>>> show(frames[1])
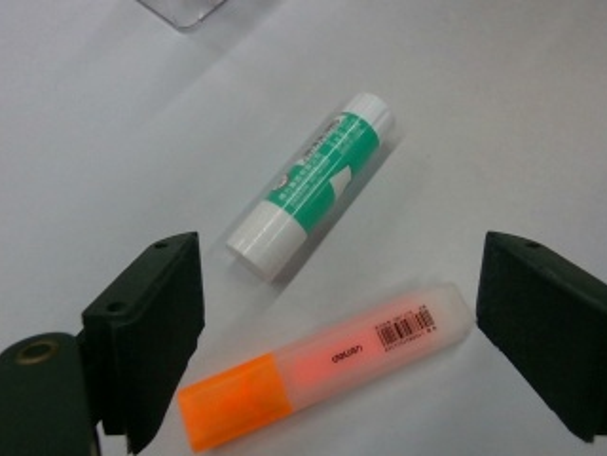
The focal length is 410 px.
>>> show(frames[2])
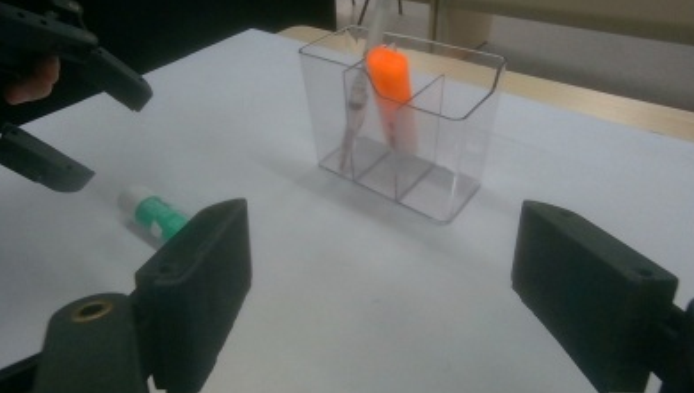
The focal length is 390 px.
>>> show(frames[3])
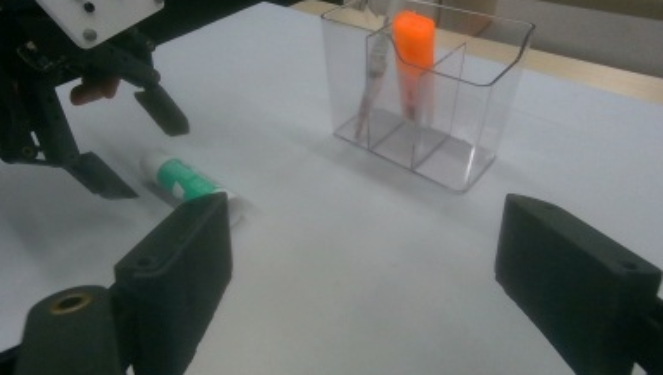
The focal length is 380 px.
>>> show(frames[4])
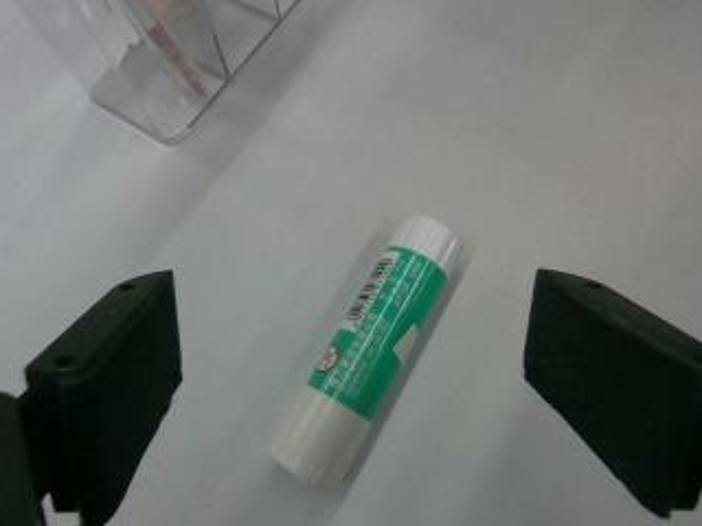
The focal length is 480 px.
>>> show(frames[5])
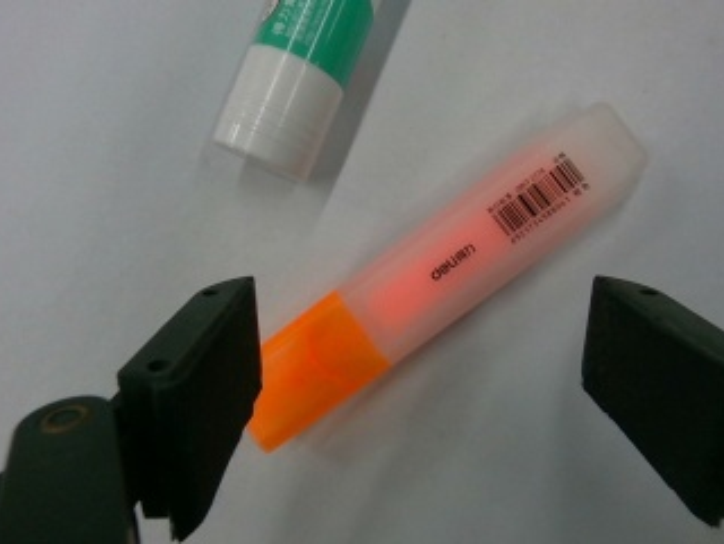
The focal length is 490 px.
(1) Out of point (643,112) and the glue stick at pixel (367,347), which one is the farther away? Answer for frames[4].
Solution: Out of point (643,112) and the glue stick at pixel (367,347), the one further from the camera is point (643,112).
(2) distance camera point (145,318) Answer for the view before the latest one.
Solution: Point (145,318) sits 8.0 cm from the camera.
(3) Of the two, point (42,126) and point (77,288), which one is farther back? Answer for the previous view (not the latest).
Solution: Of point (42,126) and point (77,288), the camera is farther from point (42,126).
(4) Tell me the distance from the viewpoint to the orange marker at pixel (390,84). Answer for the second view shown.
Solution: The orange marker at pixel (390,84) is at a depth of 23.3 cm.
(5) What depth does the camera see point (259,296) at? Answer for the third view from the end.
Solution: The distance from the camera to point (259,296) is 22.1 cm.
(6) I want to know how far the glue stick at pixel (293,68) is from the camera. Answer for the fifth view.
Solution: The glue stick at pixel (293,68) is at a depth of 11.5 cm.
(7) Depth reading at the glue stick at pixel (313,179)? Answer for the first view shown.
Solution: The depth of the glue stick at pixel (313,179) is 17.5 cm.
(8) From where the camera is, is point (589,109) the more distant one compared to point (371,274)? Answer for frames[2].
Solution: yes
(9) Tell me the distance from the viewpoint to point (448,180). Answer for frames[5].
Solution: In camera coordinates, point (448,180) has a depth of 13.3 cm.
